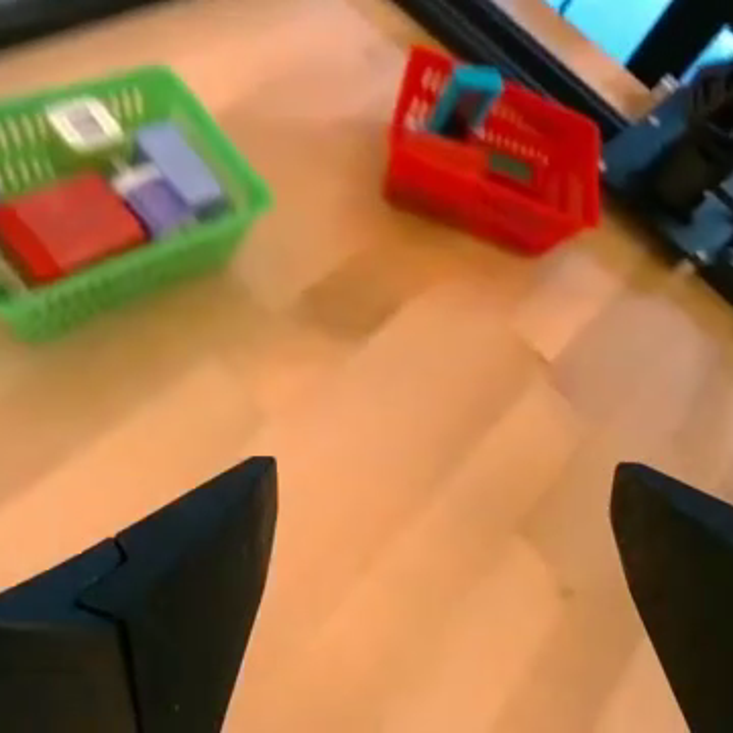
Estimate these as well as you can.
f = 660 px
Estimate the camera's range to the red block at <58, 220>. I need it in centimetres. 30.4 cm
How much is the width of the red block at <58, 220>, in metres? 0.060 m
